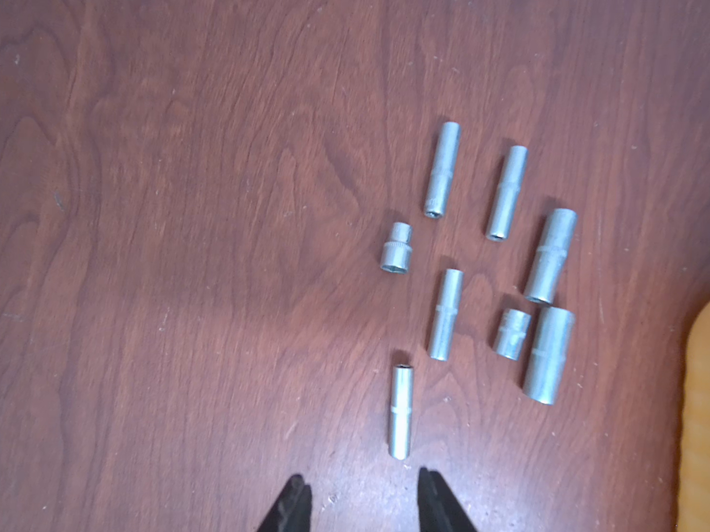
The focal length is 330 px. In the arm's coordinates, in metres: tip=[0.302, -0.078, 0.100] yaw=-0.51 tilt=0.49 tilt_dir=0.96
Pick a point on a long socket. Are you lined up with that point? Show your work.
Long socket: pixel (401, 418)
Spot straight below the gripper: (361, 389)
Gap right in the image ~ 0.021 m
Gap up in the image ~ -0.013 m
Image right, in the arm's axes = (cos(yaw), sin(yaw)) = (cos(-0.51), sin(-0.51)) = (0.873, -0.488)
Image up, in the arm's axes = (-sin(yaw), cos(yaw)) = (0.488, 0.873)
Move = gap right * image right + gap up * image up = 0.021 * (0.873, -0.488) + (-0.013) * (0.488, 0.873) = (0.012, -0.022) m
New position = tip + move = (0.302, -0.078) + (0.012, -0.022) = (0.314, -0.100) m
Distance to move = sqrt(0.012**2 + (-0.022)**2) = 0.025 m
Lined up (within 0.02 m)? 0.025 >= 0.02, so no
